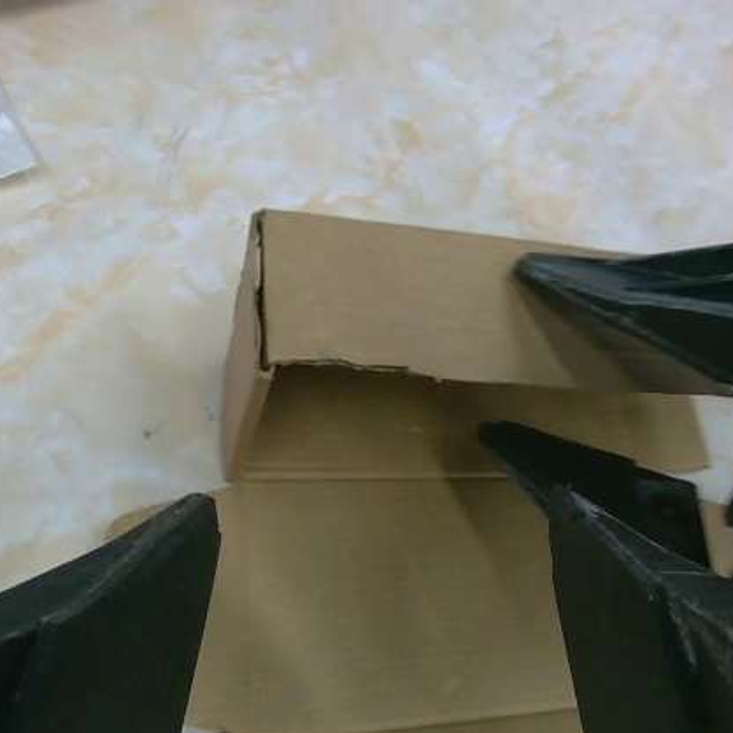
Q1. how much left or right till im lined up with the box seen at [384, 656]
I need it in centimeters.
A1. 0.2 cm right

Q2. how far away is the box seen at [384, 656] from the camera in this shot
I need it in centimeters.
A2. 24.3 cm

